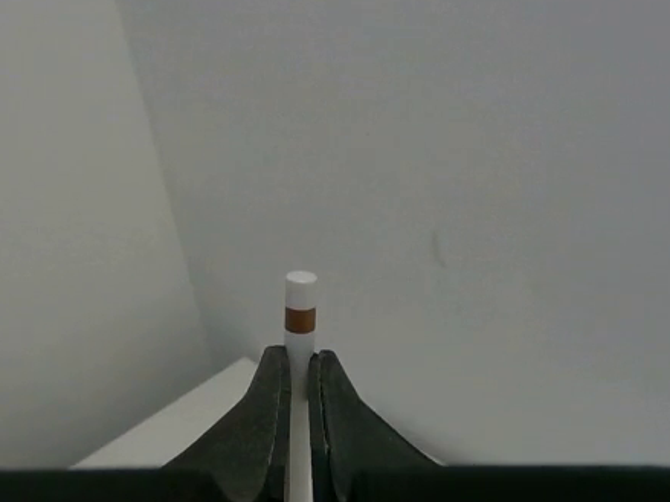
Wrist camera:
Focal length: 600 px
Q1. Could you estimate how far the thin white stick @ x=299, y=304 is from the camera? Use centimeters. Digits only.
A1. 14.0

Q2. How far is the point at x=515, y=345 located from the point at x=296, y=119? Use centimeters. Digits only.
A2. 24.5

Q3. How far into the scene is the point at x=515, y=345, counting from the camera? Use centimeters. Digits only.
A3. 41.4

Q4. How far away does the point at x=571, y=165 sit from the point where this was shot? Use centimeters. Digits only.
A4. 34.2

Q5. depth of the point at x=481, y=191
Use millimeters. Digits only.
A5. 391

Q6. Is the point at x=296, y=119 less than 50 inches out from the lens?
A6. yes

